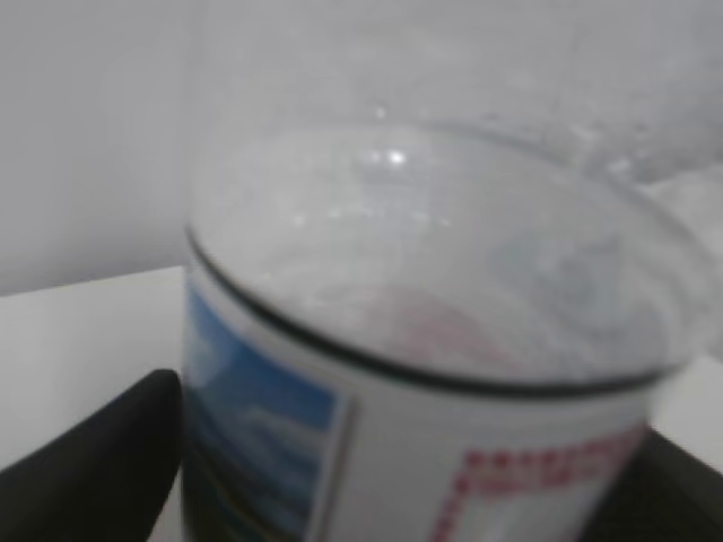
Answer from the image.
[request] Which is farther out, the spot at (611, 64) or the spot at (681, 411)?
[reply] The spot at (611, 64)
[request] The spot at (201, 129) closer than the spot at (43, 93)? (yes/no)
[reply] No
[request] i need the depth for the spot at (52, 110)
I need it in centimetres.
[reply] 22.6 centimetres
[request] In this picture, how far from the camera is the spot at (0, 283) in centimetres?
[reply] 24.3 centimetres
[request] I'd like the distance from the camera to the spot at (710, 420). I need it in centimetres.
[reply] 22.2 centimetres
[request] Next, the distance between the spot at (710, 420) and the spot at (681, 411). I need it in centimetres.
[reply] 1.1 centimetres
